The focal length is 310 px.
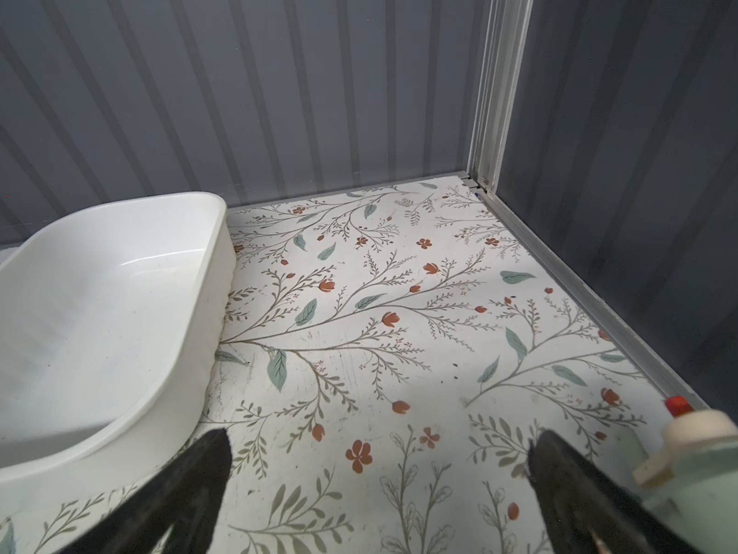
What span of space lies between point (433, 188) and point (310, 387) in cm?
30.7

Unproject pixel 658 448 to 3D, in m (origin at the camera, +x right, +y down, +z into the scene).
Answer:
(0.178, 0.098, 0.185)

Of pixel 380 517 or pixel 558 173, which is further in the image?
pixel 558 173

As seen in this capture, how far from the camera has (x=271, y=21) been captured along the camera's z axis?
342 mm

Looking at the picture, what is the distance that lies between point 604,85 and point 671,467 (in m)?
0.295

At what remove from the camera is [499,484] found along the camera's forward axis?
0.591ft

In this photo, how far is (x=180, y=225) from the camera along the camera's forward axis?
33.1 centimetres

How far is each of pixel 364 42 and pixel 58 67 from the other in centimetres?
32.8

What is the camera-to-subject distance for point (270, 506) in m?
0.183

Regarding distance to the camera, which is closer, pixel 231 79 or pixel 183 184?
pixel 231 79

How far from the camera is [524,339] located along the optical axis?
247 mm

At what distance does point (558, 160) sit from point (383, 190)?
216 millimetres

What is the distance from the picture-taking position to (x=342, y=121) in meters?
0.420

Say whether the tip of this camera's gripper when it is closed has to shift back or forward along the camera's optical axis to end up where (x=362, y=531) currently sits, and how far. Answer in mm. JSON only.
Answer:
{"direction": "forward", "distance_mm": 76}

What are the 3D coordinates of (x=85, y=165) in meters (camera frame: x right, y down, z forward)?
(-0.351, -0.130, 0.397)

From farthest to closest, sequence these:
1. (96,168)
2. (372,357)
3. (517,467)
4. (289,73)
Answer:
(96,168) → (289,73) → (372,357) → (517,467)

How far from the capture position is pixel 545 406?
0.686ft

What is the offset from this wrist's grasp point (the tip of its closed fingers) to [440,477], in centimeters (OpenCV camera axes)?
(4.0, 6.3, 9.0)

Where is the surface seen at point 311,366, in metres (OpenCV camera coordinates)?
(-0.044, 0.064, 0.244)

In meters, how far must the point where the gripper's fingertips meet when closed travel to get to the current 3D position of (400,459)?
0.116

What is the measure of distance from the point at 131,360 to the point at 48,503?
9.1 cm

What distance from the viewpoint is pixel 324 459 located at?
0.198 m

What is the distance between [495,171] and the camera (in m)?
0.471

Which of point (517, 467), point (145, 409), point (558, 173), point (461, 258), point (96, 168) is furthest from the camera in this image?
point (96, 168)

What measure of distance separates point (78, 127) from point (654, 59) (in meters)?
0.577

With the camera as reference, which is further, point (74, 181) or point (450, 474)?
point (74, 181)

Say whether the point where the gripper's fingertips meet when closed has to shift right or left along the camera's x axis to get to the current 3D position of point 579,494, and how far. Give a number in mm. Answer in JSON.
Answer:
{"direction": "right", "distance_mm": 46}
